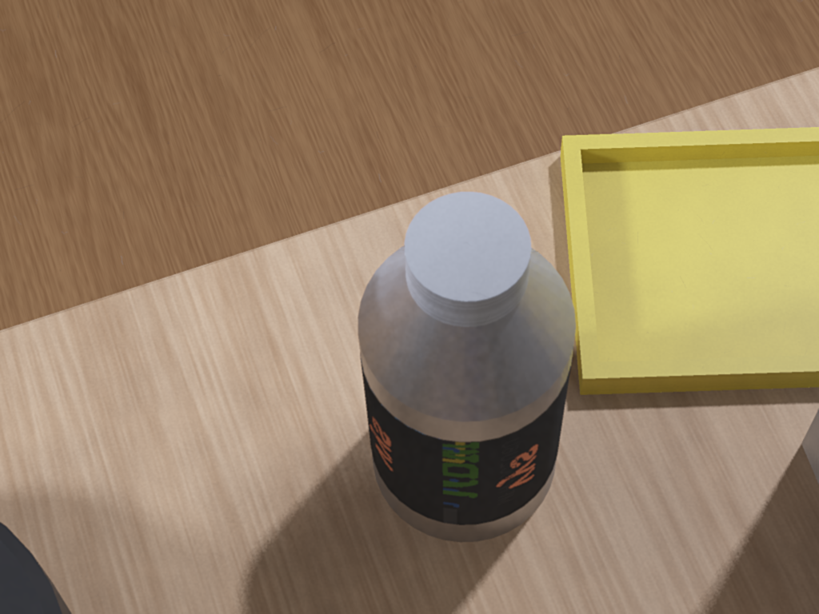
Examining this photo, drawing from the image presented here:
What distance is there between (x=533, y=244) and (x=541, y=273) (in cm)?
12.4

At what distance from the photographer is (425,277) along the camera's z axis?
1.219 feet

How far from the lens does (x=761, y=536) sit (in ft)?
1.555

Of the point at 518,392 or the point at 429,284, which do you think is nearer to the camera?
the point at 429,284

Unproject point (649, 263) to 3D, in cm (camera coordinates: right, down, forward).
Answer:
(7.8, -1.4, 51.5)

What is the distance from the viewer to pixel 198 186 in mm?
1454

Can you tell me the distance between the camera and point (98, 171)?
1.464 metres

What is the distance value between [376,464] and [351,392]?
3.8 centimetres

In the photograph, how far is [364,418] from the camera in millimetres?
495

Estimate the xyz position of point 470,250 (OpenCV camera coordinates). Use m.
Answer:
(0.014, -0.013, 0.375)

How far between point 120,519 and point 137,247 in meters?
0.964

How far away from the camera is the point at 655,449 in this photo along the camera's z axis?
488mm

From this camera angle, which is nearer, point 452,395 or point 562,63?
point 452,395

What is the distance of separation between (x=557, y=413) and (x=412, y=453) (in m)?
0.040

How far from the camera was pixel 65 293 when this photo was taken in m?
1.405

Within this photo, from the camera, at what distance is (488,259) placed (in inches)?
14.70

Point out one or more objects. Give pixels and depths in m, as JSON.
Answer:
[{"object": "bottle", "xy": [465, 369], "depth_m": 0.389}]

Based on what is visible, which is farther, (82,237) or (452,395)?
(82,237)
